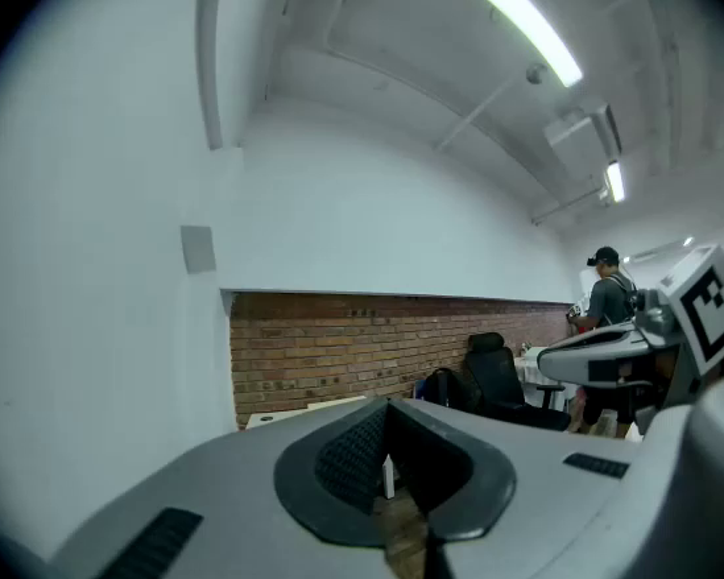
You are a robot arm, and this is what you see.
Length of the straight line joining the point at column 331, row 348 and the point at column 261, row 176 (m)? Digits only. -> 1.146
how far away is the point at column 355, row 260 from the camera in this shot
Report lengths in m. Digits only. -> 1.199
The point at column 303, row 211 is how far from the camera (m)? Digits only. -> 1.151
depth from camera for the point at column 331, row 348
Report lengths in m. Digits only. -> 1.169
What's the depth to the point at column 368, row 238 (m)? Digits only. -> 1.272
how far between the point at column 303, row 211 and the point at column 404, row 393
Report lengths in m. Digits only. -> 1.349
